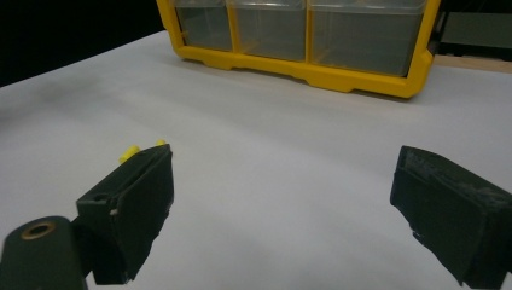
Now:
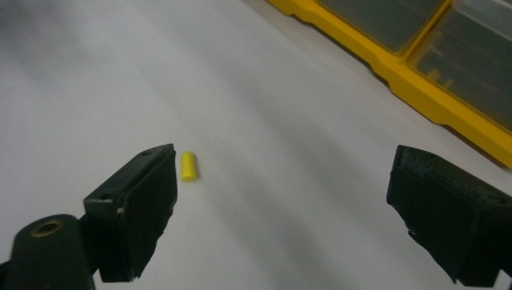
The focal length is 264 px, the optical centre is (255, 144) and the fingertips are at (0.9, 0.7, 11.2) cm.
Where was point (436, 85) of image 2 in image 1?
[338, 67]
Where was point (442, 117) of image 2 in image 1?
[350, 84]
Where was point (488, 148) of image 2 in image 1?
[386, 89]
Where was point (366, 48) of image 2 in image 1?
[283, 65]
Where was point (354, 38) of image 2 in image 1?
[273, 62]
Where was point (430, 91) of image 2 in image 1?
[333, 71]
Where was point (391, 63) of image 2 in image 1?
[302, 66]
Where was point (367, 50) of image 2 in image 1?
[284, 65]
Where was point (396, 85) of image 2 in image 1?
[312, 77]
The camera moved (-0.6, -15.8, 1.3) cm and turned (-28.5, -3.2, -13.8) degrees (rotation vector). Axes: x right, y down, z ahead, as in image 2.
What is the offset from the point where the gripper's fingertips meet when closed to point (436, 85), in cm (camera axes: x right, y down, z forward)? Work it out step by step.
Match in image 1: (338, 67)
Lens distortion: small
With the camera's turn undone = (338, 67) rotated by (28.5, 3.2, 13.8) degrees = (426, -84)
Parallax in y = -84 - 85 = -169 px
Pixels from centre = -84 - 144 = -228 px
Depth = (focal length * move down - pixels from centre * move ahead) / parallax = (264 * (-15.8) - (-228) * 1.3) / (-169) = (-4171.2 - (-296.4)) / (-169) = -3874.8 / (-169) = 22.9 cm
Right of the camera ≈ 15.9 cm
Down from the camera ≈ -5.2 cm
From the fingertips = (right, down, depth) - fingertips = (15.9, -5.2, 22.9) - (0.9, 0.7, 11.2) = (15.0, -5.9, 11.7) cm
Between the fingers? no
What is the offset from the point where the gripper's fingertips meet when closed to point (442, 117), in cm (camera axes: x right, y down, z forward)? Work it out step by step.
Match in image 1: (350, 84)
Lens distortion: small
With the camera's turn undone = (350, 84) rotated by (28.5, 3.2, 13.8) degrees = (429, -52)
Parallax in y = -52 - 117 = -169 px
Pixels from centre = -52 - 144 = -196 px
Depth = (focal length * move down - pixels from centre * move ahead) / parallax = (264 * (-15.8) - (-196) * 1.3) / (-169) = (-4171.2 - (-254.8)) / (-169) = -3916.4 / (-169) = 23.2 cm
Right of the camera ≈ 16.6 cm
Down from the camera ≈ -2.4 cm
From the fingertips = (right, down, depth) - fingertips = (16.6, -2.4, 23.2) - (0.9, 0.7, 11.2) = (15.7, -3.1, 12.0) cm
Between the fingers? no
